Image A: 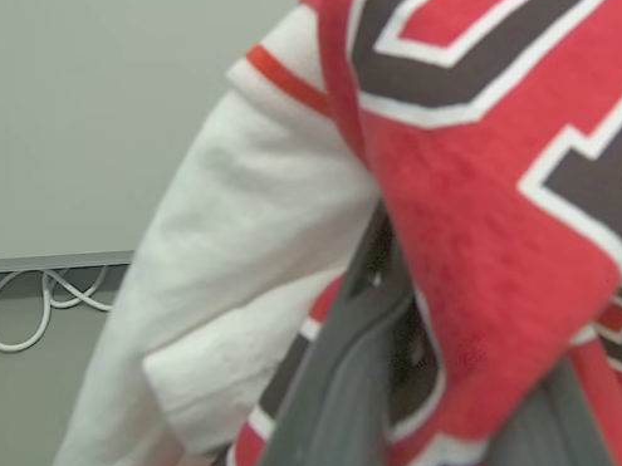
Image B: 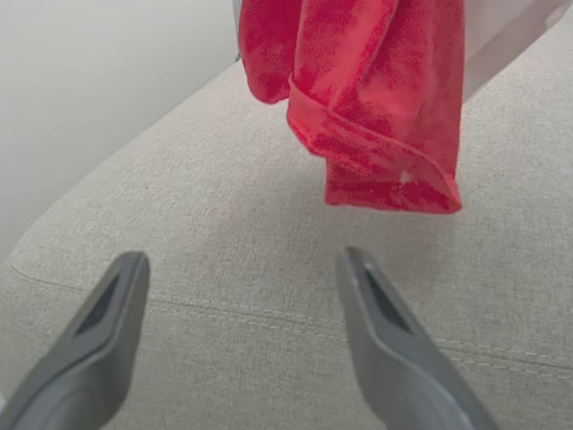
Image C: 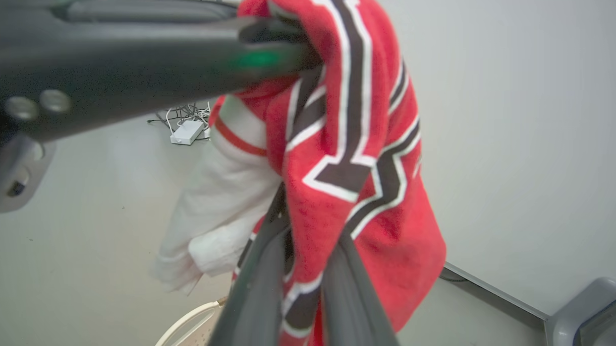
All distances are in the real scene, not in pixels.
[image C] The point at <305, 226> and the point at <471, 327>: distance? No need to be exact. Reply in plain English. 75 centimetres or so.
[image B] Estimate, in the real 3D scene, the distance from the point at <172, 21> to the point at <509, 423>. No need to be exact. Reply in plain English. approx 105 centimetres
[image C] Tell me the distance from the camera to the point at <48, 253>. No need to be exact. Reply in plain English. 60 centimetres, roughly.
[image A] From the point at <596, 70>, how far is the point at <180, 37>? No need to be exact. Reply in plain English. approx 67 centimetres
